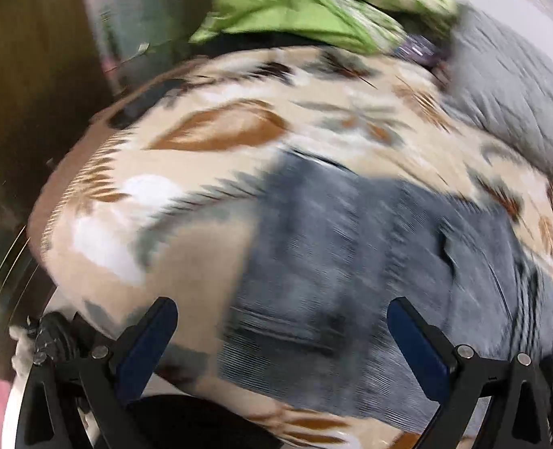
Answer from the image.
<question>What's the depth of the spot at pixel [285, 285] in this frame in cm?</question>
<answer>Approximately 15.3 centimeters.</answer>
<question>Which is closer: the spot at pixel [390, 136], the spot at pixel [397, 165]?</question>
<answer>The spot at pixel [397, 165].</answer>
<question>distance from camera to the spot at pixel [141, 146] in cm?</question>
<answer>Approximately 26.1 centimeters.</answer>
